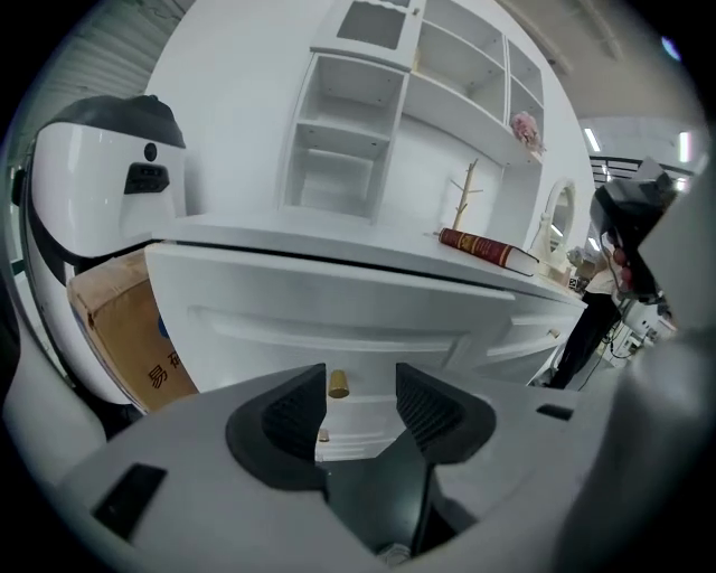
Operator: Give me the depth of the spot at <351, 179>. Give it in cm. Tell me briefly.
Robot: About 60.8cm.
Operator: If you stretched a string from the desk drawer @ <335, 326> straight to the spot at <386, 306>, how long would it be, in cm? Tell me briefly.
Robot: Roughly 4.6cm.
Operator: Which one is deeper in the image, the spot at <278, 202> or the spot at <231, 149>? Tell me briefly.
Robot: The spot at <231, 149>, it's more distant.
Operator: Find a small brass knob and give the pixel.
Robot: <337, 385>
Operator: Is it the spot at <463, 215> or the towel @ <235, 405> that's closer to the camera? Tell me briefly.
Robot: The camera can't see the towel from here.
